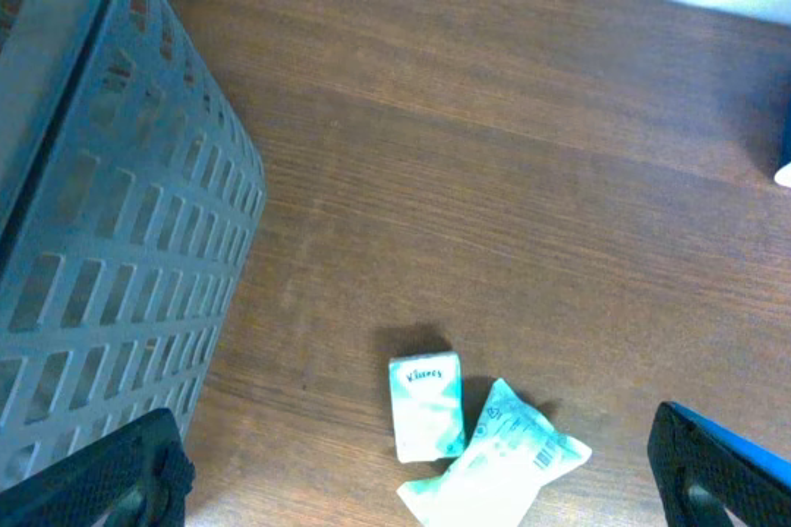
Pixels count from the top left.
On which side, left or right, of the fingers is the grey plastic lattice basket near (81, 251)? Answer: It's left for the grey plastic lattice basket near (81, 251).
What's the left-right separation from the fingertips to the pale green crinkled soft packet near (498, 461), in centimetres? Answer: It comes to 6.0 centimetres right.
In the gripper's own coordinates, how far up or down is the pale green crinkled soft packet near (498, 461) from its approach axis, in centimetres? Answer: The up/down move of the end effector in its own frame that lines it up with the pale green crinkled soft packet near (498, 461) is 21.3 centimetres down.
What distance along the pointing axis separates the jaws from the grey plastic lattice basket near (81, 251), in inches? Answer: 3.6 inches ahead.
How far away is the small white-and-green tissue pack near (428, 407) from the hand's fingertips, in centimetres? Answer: approx 26.4 centimetres
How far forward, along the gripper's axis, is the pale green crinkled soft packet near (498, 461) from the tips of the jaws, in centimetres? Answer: Roughly 18.0 centimetres.
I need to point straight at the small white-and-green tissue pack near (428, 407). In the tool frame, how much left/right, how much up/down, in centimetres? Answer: The sideways and vertical offset from the gripper's axis to the small white-and-green tissue pack near (428, 407) is 0.8 centimetres right and 17.6 centimetres down.
